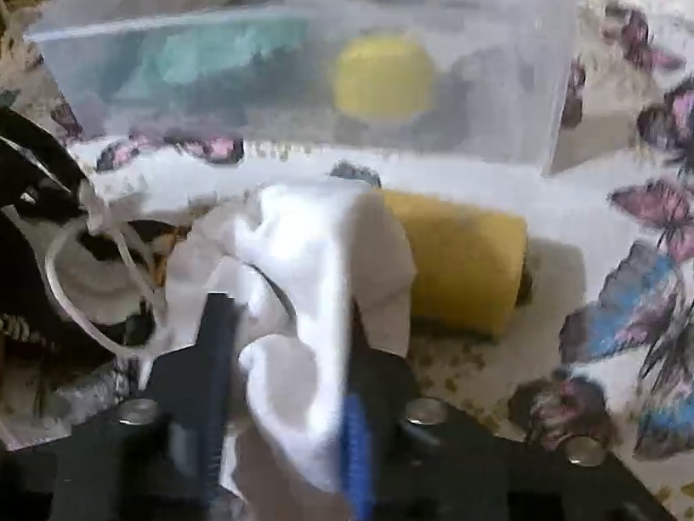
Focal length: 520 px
1. If the image were mirrored left to right before planning, on which side, right or left, would the yellow sponge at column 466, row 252 appear?
left
2. Is the right half of the image free of the yellow sponge?
no
